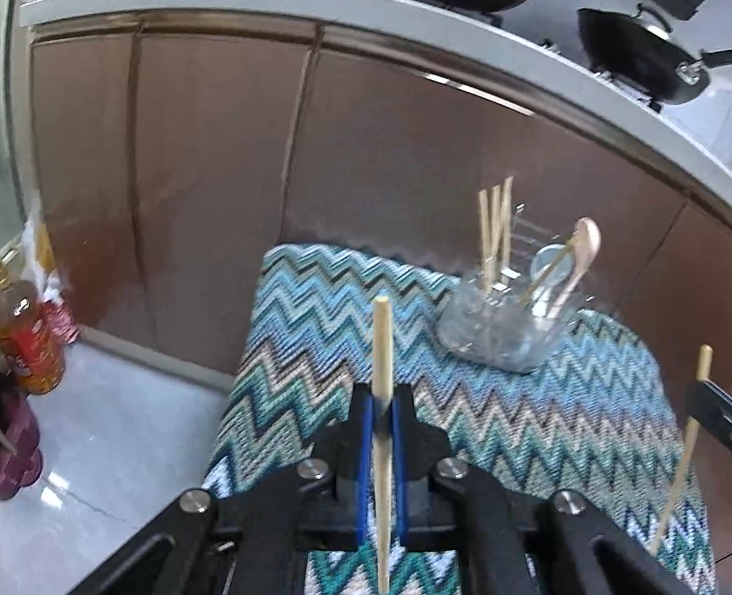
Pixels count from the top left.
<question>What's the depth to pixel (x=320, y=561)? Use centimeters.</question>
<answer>23.2</answer>
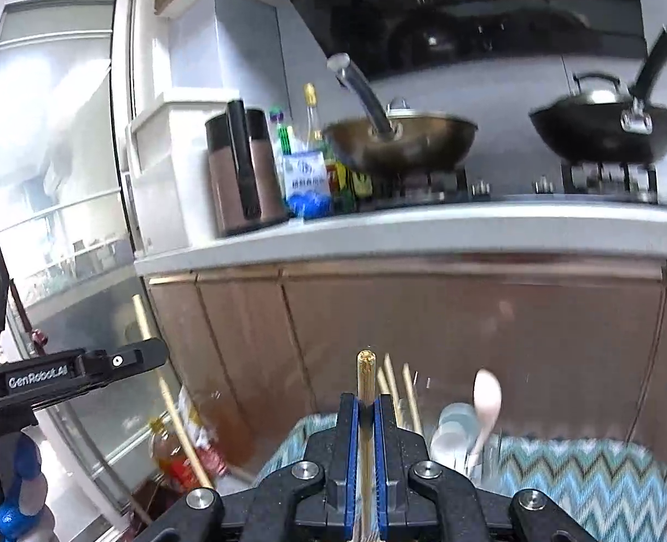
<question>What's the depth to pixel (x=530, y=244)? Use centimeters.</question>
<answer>33.1</answer>
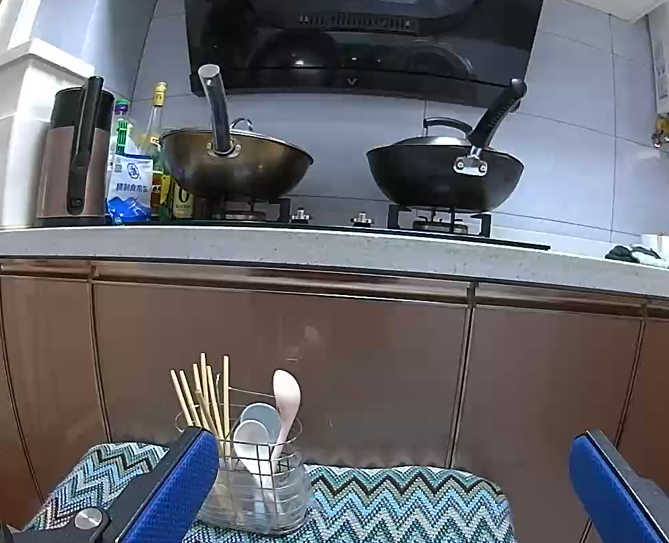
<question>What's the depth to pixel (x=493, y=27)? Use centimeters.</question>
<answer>83.4</answer>
